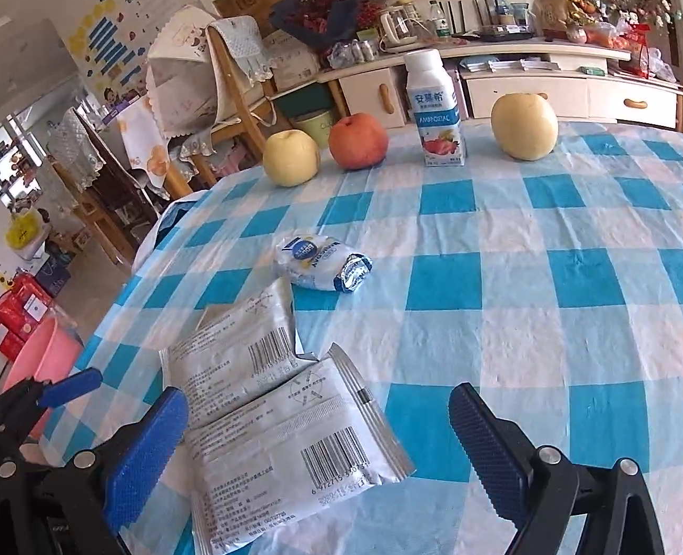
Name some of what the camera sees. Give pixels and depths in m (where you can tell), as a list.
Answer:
- pink bin (43, 366)
- crumpled white-and-blue wrapper (322, 264): 0.260 m

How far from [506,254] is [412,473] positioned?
175 mm

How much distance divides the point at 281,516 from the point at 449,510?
8.7 cm

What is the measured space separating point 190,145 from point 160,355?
4.920 feet

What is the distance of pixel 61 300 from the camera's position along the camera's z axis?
6.872 feet

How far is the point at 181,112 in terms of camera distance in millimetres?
1315

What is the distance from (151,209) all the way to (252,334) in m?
1.505

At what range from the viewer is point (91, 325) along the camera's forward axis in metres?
1.466

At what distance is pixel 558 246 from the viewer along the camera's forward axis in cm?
21.8

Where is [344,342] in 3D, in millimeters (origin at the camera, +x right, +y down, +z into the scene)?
(2, 46, 229)

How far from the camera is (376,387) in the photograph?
0.640 feet

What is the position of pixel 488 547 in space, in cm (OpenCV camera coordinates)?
(7.5, 12.9, 10.4)

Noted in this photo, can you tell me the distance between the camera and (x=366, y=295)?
0.833 ft

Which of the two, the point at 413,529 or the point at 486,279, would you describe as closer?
the point at 413,529

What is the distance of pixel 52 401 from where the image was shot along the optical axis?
145 millimetres

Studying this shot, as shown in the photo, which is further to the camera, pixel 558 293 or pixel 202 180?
pixel 202 180

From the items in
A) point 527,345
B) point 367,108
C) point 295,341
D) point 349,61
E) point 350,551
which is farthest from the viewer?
point 367,108

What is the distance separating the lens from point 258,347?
22.2 centimetres
